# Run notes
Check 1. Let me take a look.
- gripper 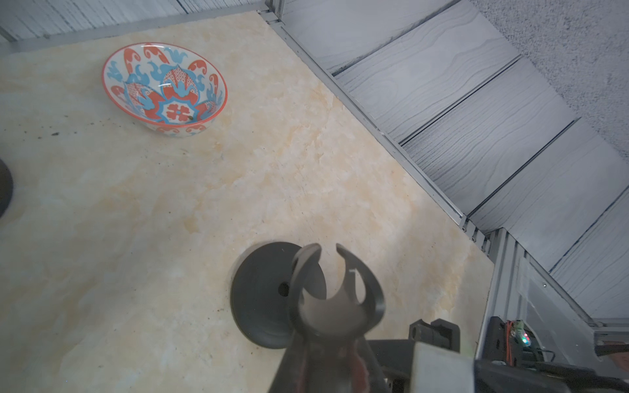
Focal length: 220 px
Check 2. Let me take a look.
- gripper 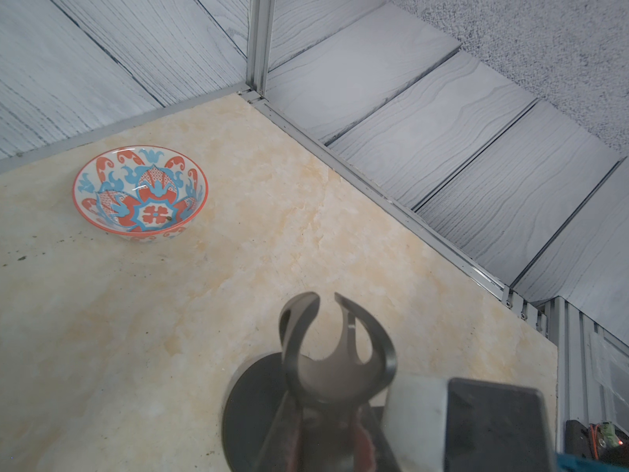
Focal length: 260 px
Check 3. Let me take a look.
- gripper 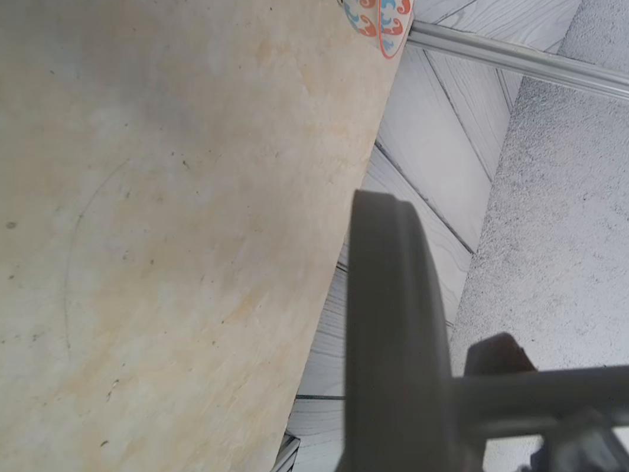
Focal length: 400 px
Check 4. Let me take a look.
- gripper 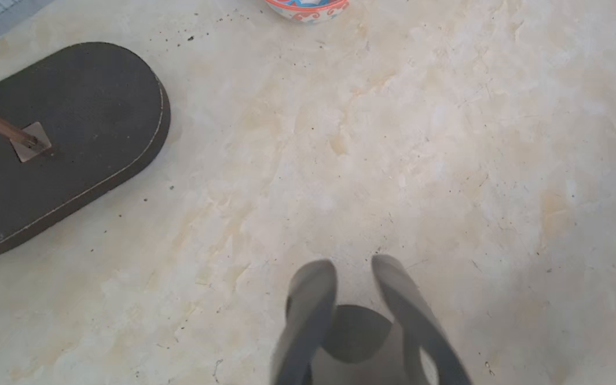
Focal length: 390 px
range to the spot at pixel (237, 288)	32.6 cm
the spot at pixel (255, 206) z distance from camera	34.4 cm
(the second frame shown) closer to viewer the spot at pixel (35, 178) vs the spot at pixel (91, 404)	The spot at pixel (91, 404)
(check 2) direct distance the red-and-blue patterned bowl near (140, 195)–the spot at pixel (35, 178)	11.7 cm
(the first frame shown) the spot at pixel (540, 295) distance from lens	44.8 cm
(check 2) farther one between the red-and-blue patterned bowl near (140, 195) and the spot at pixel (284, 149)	The spot at pixel (284, 149)
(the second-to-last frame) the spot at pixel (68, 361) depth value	22.8 cm
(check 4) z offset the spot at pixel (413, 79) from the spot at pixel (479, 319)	6.0 cm
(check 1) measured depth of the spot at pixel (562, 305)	46.4 cm
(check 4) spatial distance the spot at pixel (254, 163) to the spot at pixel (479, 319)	23.0 cm
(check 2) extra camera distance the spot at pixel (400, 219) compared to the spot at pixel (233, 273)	15.3 cm
